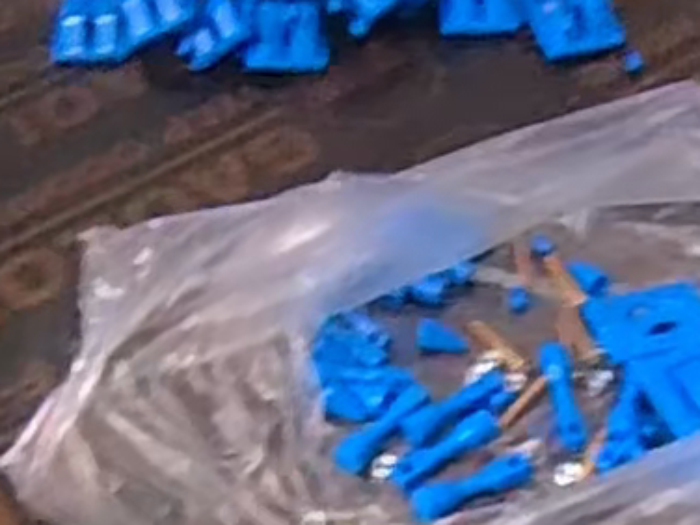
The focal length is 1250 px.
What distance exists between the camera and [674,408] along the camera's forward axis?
1.305ft

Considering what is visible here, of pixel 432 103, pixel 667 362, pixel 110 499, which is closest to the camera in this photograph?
pixel 110 499

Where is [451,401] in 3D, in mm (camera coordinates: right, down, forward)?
(33, 45, 414)

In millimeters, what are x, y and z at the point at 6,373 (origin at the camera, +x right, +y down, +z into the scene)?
(-120, 38, 437)

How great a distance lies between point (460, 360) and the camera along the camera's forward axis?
1.415 ft

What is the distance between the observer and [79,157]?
0.509 meters

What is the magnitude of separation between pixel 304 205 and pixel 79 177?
0.151m

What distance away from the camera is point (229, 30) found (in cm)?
53.9

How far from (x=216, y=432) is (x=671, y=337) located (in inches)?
6.01

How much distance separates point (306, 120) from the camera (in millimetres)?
516

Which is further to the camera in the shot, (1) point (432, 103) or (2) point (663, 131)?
(1) point (432, 103)

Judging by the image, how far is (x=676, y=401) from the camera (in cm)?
40.0

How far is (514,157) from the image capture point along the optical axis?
0.390 metres

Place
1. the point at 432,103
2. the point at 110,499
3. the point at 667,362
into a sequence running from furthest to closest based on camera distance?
1. the point at 432,103
2. the point at 667,362
3. the point at 110,499

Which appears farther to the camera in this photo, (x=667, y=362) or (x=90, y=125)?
(x=90, y=125)

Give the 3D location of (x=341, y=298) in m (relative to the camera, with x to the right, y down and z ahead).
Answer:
(-0.003, 0.012, 0.422)

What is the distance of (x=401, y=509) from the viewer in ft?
1.277

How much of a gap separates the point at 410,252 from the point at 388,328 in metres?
0.032

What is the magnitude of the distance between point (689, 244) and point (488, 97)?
11.0 centimetres

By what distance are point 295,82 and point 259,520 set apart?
0.715 feet

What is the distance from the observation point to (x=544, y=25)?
54.2 cm

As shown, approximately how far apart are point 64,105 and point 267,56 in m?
0.090

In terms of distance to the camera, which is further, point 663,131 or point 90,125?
point 90,125
